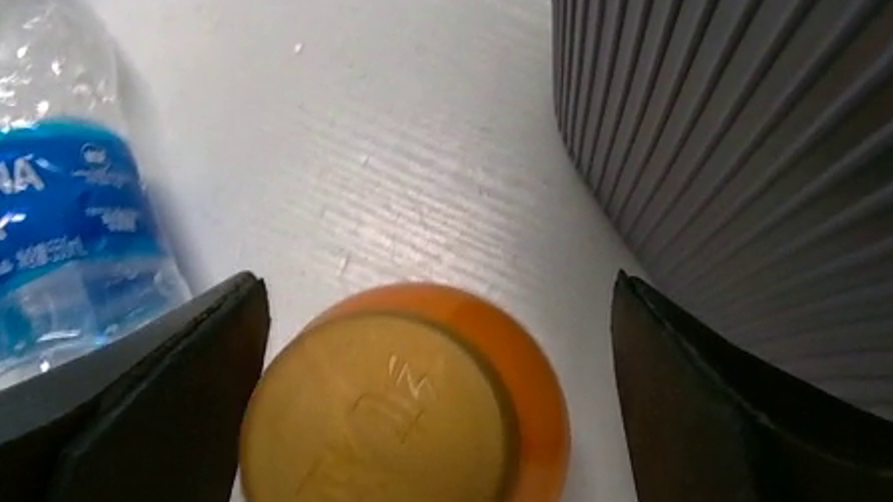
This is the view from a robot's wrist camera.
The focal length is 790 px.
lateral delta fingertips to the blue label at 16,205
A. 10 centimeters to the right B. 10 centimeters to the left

B

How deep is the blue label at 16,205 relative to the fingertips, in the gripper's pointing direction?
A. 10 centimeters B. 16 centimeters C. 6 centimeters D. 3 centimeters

D

